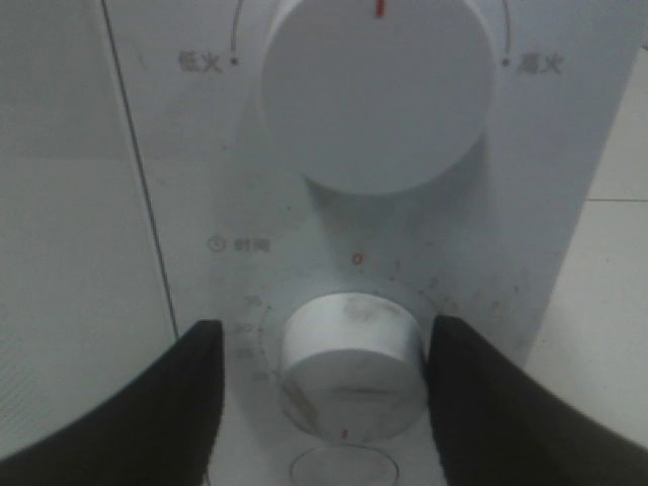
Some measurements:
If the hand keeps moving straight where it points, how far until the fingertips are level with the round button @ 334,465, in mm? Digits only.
26

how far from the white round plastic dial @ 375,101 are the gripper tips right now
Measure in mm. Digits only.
66

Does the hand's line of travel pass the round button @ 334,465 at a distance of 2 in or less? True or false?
False.

